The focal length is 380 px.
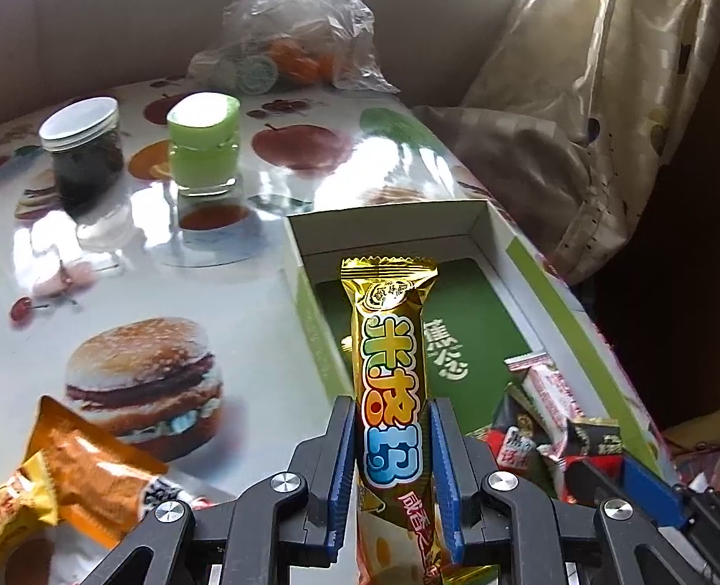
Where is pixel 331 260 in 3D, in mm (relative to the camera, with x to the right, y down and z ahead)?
(-17, -20, 237)

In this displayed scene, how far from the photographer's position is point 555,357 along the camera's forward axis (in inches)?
8.66

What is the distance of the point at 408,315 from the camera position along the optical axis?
122mm

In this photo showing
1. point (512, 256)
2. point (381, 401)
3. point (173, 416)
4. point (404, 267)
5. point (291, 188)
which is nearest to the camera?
point (381, 401)

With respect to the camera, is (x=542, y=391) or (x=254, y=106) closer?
(x=542, y=391)

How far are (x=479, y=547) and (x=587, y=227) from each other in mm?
595

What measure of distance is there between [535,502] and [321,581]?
4.66 inches

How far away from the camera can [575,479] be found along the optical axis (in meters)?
0.139

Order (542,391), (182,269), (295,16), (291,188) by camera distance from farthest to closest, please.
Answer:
(295,16), (291,188), (182,269), (542,391)

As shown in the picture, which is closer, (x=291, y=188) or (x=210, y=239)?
(x=210, y=239)

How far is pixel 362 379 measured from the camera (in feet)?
0.376

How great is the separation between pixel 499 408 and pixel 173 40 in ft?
1.800

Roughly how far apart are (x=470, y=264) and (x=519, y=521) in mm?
217

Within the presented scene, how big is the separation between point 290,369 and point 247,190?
0.150 metres

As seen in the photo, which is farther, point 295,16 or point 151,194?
point 295,16

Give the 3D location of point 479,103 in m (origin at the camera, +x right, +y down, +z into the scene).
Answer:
(0.202, -0.333, 0.588)

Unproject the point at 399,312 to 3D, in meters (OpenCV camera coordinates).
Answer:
(0.013, 0.006, 0.123)

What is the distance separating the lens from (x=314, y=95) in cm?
40.1

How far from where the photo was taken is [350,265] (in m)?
0.143

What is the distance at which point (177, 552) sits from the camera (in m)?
0.053

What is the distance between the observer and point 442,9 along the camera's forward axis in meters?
0.490

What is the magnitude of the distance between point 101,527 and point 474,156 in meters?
0.613

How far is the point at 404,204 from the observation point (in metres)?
0.235
